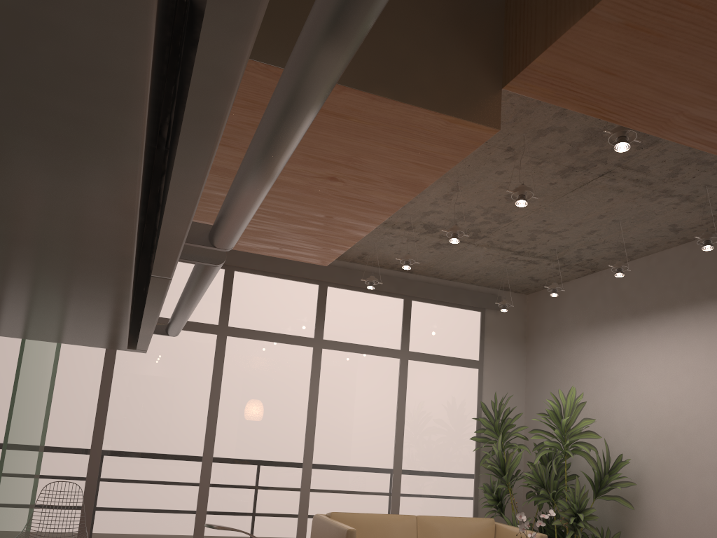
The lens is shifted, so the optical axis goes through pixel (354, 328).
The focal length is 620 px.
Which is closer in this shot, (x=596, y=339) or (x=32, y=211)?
(x=32, y=211)

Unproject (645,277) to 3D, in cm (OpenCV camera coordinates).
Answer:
(279, -49, 591)

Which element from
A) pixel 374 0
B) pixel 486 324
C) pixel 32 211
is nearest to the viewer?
pixel 374 0

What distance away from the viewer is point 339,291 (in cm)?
680

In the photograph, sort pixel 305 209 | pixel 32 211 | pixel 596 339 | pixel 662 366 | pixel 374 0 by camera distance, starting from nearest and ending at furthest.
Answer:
pixel 374 0 → pixel 32 211 → pixel 305 209 → pixel 662 366 → pixel 596 339

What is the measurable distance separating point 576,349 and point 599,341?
341 mm

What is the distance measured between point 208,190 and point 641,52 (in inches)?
80.2

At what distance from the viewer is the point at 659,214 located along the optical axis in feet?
16.2

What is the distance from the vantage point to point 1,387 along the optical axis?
18.1 ft

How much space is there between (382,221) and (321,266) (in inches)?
132

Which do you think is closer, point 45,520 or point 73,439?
point 45,520

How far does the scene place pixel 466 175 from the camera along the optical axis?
4.52 m

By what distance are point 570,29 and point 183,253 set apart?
75.9 inches

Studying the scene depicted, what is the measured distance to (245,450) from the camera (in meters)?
6.19

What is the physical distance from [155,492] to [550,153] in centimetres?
452

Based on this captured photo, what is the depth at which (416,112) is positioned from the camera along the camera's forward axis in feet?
7.48

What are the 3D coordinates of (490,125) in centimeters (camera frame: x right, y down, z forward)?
(52, -77, 235)

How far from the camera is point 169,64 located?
45.6 inches

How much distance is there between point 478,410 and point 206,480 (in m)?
3.16

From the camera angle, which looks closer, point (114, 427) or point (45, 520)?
point (45, 520)

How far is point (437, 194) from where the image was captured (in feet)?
16.1

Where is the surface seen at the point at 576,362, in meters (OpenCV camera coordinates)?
(2.40, 0.36, 6.67)

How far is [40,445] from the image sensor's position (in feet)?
11.0
